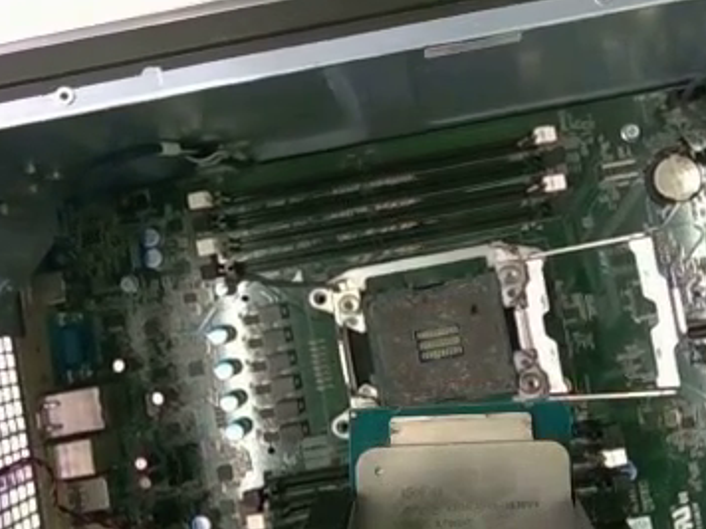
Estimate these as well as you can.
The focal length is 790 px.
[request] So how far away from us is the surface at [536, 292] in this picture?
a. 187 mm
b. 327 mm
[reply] b
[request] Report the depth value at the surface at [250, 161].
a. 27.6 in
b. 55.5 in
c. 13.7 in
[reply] c
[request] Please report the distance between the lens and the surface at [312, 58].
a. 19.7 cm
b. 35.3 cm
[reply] a
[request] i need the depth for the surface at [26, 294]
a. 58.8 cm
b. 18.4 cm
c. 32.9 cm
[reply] c
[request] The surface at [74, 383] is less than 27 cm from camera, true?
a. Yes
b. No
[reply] b
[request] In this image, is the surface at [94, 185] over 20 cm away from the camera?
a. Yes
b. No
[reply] a
